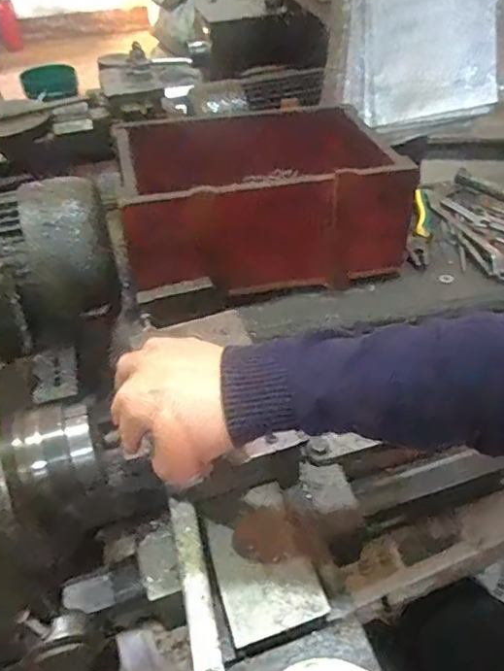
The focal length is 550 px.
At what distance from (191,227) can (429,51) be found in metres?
0.517

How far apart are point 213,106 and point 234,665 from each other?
2.734 feet

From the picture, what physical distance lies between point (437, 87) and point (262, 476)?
713mm

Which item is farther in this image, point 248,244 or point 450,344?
point 248,244

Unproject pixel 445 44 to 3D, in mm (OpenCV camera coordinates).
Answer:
(305, -460, 848)

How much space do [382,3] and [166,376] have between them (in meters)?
0.750

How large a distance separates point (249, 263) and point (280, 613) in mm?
410

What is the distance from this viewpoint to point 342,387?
31.1 cm

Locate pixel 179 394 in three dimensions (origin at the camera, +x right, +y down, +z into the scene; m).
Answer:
(-0.044, 0.035, 0.334)

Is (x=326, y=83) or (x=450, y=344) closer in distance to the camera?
(x=450, y=344)

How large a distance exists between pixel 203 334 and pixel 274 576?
239 millimetres

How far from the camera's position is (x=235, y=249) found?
0.670 meters

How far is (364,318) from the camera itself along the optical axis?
2.387ft

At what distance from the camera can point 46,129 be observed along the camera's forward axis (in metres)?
1.244

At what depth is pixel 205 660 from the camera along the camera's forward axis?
363 millimetres

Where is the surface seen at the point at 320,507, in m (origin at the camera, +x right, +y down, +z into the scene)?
(0.059, 0.146, 0.472)

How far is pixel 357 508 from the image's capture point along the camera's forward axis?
0.478 meters

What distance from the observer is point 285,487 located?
1.581ft

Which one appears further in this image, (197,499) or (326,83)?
(326,83)

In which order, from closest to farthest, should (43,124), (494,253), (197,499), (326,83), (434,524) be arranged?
(197,499) < (434,524) < (494,253) < (326,83) < (43,124)

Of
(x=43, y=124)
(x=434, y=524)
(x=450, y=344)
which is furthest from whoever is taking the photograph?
(x=43, y=124)

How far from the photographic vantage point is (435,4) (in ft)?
2.700

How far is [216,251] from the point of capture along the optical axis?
670 mm
